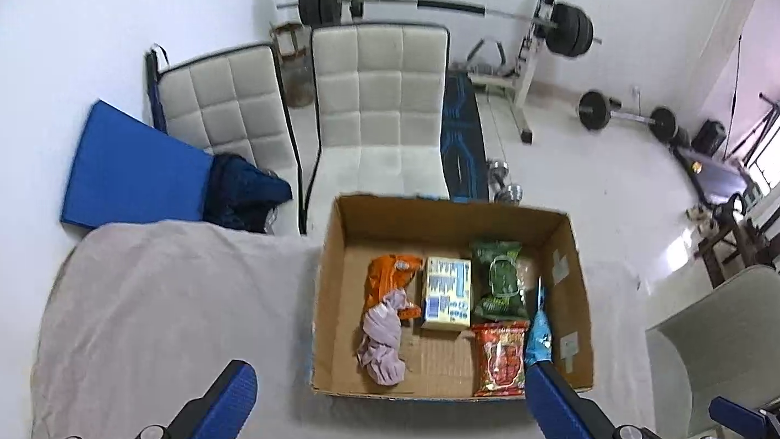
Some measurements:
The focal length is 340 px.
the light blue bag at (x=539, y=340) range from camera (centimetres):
43
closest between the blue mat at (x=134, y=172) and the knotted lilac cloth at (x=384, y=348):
knotted lilac cloth
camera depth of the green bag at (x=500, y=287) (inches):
17
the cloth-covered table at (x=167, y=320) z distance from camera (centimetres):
45
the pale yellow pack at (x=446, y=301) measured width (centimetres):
7
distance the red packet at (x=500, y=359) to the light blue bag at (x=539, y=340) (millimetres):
69
